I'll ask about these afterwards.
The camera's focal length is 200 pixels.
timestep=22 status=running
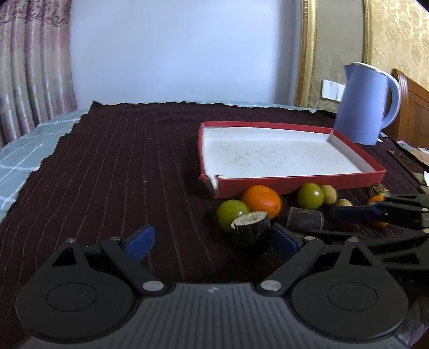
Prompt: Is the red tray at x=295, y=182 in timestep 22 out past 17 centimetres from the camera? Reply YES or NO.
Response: YES.

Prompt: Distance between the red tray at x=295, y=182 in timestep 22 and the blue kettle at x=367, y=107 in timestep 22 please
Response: Estimated: 40.4 centimetres.

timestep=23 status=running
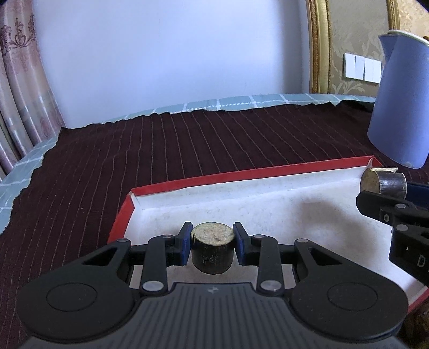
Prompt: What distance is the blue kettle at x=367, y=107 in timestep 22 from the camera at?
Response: 39.3 centimetres from the camera.

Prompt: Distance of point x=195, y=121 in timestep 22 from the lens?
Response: It's roughly 48.4 centimetres from the lens.

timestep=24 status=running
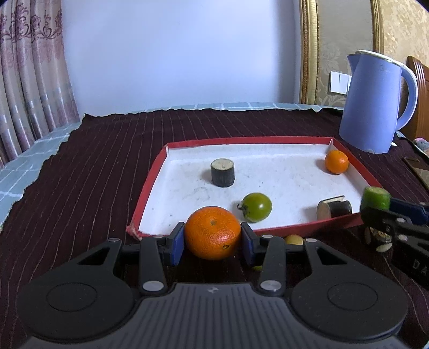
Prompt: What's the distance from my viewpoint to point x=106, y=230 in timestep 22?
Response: I'd estimate 18.2 centimetres.

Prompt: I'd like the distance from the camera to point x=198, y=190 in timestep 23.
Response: 22.0 centimetres, roughly.

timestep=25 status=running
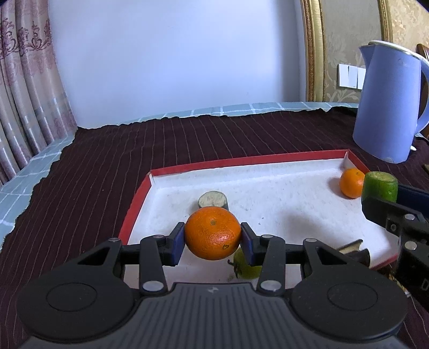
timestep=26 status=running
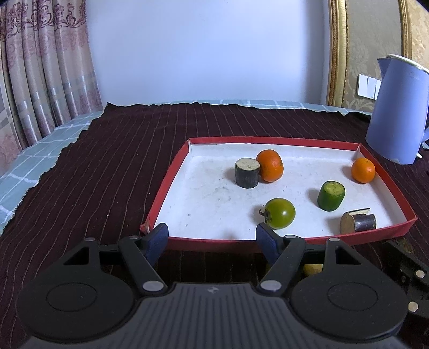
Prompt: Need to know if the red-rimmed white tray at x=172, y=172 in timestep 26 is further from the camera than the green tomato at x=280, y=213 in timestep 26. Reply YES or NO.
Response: YES.

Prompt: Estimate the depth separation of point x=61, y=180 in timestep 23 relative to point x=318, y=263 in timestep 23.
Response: The gap is 23.8 centimetres.

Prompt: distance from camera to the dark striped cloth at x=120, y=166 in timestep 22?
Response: Looks like 29.3 centimetres.

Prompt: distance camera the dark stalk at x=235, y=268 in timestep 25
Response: Roughly 16.5 centimetres.

